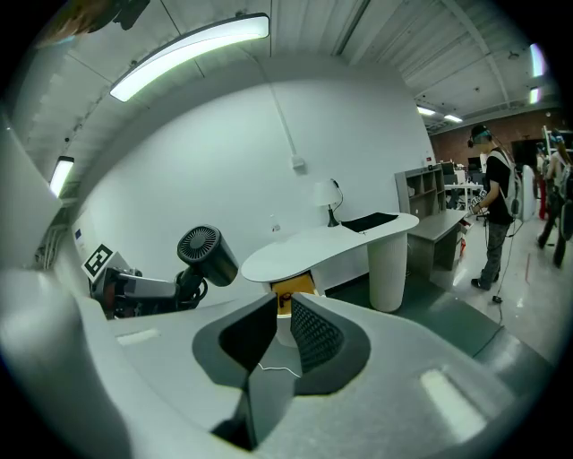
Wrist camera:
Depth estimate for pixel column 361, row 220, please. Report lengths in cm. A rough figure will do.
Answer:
95 cm
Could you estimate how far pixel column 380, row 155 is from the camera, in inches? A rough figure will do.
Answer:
43 in
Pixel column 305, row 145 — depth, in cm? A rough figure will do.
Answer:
104 cm
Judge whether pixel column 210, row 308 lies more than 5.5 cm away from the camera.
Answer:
yes
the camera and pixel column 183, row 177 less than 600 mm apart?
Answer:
no
